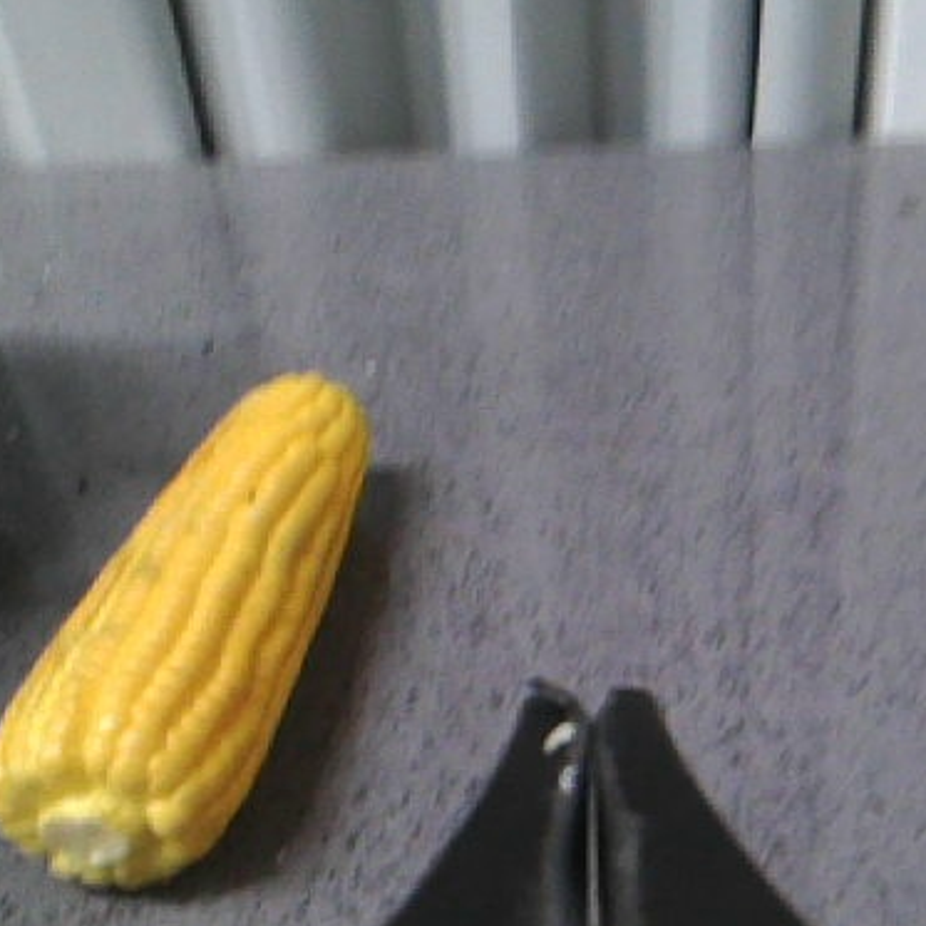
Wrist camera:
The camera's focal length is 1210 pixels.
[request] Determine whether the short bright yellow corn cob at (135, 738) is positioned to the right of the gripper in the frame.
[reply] No
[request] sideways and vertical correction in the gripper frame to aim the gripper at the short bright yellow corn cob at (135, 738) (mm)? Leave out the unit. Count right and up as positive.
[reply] [-84, -60]
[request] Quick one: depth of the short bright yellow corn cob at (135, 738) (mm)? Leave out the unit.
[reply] 228
